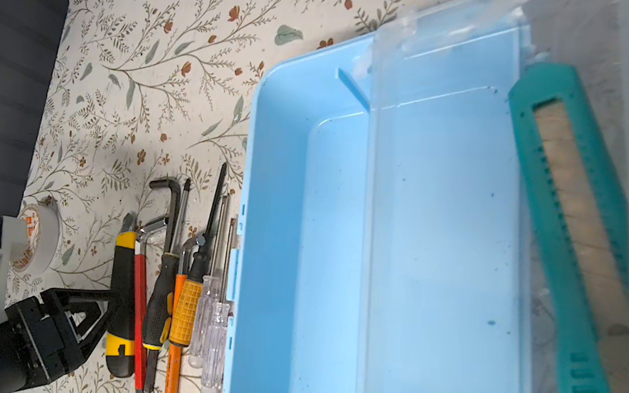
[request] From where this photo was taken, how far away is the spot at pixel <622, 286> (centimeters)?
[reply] 15.2 cm.
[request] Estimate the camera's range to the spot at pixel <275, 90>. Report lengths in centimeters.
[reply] 27.8 cm.
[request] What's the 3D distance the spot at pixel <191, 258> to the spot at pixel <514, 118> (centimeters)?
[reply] 28.1 cm.
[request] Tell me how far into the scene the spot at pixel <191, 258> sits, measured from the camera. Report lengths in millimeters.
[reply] 362 mm.
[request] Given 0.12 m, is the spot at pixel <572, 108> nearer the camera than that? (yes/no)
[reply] No.
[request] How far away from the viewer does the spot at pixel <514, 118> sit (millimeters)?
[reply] 184 mm.
